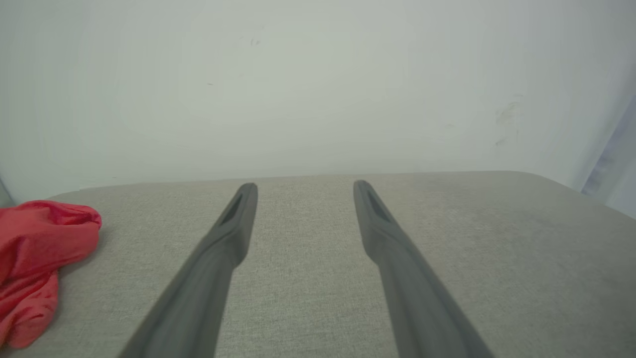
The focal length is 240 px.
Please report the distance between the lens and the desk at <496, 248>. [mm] 309
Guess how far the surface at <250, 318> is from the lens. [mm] 214
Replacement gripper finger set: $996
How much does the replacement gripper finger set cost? The replacement gripper finger set costs $996.
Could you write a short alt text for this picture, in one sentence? Two gripper fingers reach over a grey surface with a crumpled red cloth at the left edge and a pale wall behind.
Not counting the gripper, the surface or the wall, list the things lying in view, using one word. Cloth
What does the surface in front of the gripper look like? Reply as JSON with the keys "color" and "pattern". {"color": "grey", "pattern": "plain"}
